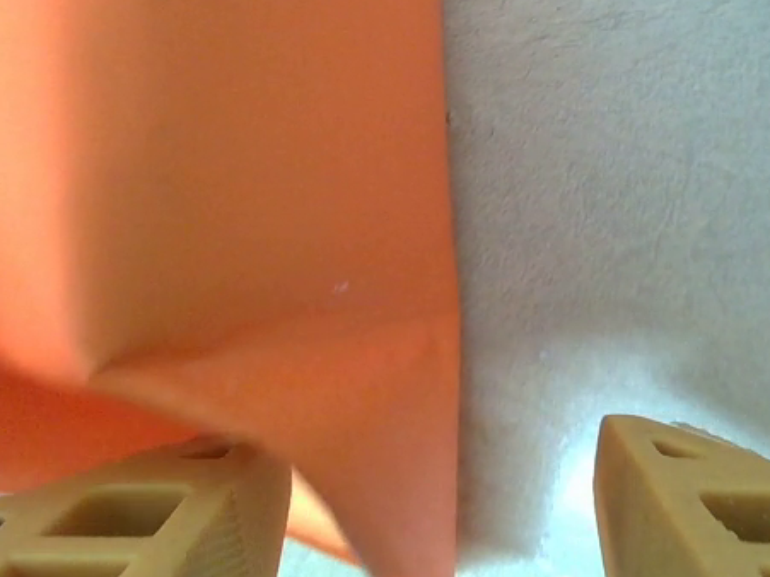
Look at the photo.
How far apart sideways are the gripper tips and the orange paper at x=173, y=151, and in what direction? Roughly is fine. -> It's 4cm to the left.
